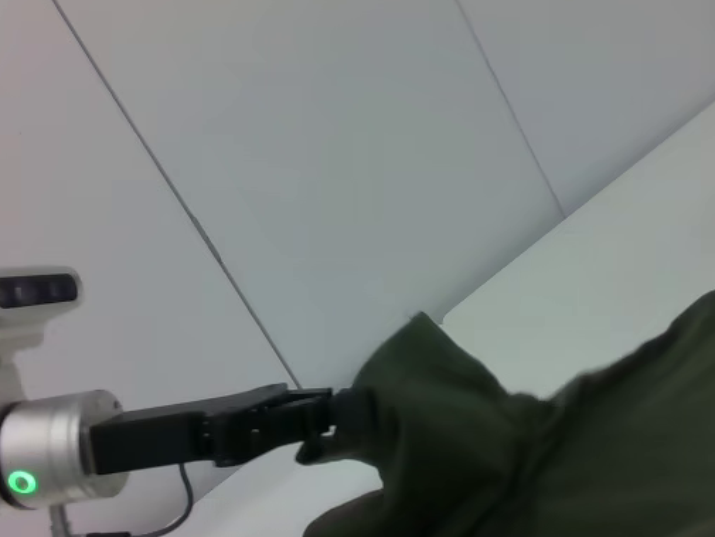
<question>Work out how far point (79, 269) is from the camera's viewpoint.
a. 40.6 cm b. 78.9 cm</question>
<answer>b</answer>
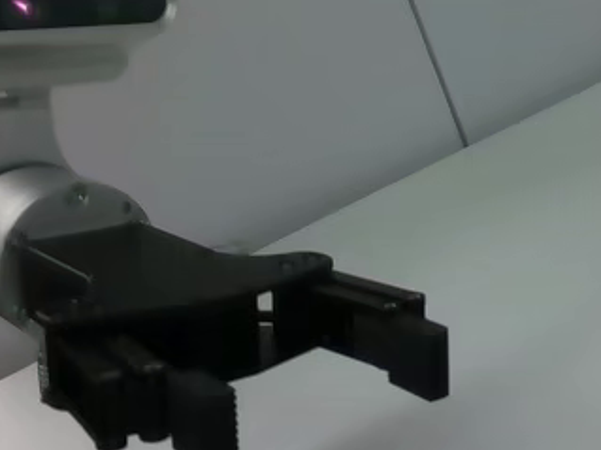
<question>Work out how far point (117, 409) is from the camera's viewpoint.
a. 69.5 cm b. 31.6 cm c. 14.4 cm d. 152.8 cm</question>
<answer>b</answer>
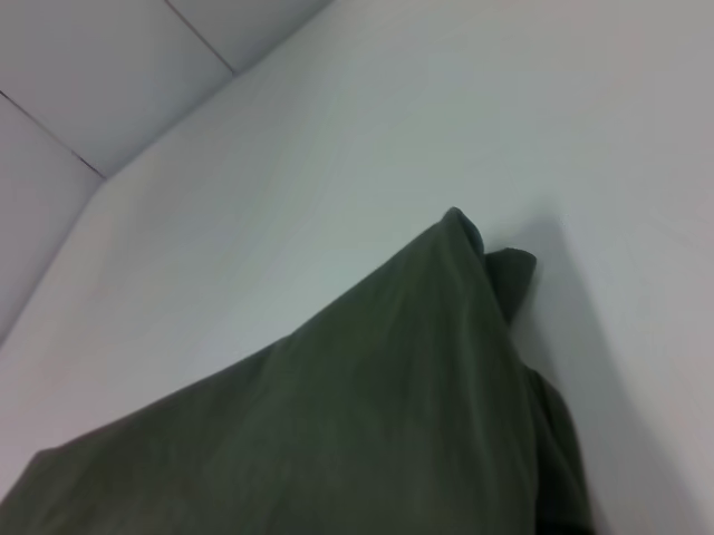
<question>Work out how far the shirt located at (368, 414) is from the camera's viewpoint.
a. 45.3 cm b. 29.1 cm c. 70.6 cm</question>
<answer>b</answer>
